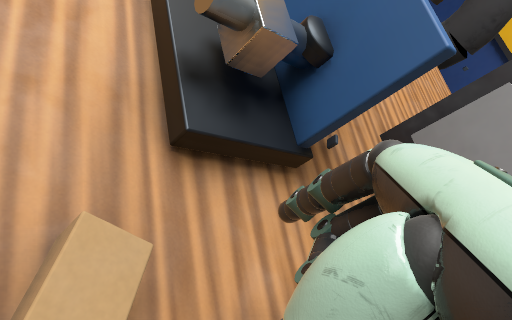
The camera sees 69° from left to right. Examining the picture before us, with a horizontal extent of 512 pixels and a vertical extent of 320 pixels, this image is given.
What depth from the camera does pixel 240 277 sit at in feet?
1.124

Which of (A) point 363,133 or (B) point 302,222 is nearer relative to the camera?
(B) point 302,222

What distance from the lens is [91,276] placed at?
8.32 inches

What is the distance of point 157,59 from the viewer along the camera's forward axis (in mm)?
401

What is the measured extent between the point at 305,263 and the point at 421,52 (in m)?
0.276

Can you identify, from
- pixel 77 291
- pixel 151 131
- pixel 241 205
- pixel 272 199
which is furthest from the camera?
pixel 272 199

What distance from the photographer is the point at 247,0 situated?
35.1 cm

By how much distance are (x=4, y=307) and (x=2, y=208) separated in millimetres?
62

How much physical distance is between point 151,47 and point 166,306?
265 millimetres

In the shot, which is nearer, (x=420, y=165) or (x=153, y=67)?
(x=420, y=165)

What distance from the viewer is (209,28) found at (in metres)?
0.429

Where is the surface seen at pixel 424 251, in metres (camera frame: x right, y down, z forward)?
(0.032, 0.017, 0.071)

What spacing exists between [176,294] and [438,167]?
25.5cm

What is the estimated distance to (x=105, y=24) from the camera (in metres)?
0.375

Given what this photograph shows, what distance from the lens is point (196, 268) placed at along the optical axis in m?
0.317

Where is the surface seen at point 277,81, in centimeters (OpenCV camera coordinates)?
(2.7, -10.0, 47.6)

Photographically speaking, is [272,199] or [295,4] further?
[295,4]

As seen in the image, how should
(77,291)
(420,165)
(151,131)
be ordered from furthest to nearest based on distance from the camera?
(151,131)
(77,291)
(420,165)

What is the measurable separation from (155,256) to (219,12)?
0.220 metres

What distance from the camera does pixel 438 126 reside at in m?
0.576

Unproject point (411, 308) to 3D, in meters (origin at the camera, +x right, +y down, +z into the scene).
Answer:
(0.029, 0.028, 0.070)

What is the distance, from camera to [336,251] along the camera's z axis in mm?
80

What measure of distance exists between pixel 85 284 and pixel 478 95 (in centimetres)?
60.7
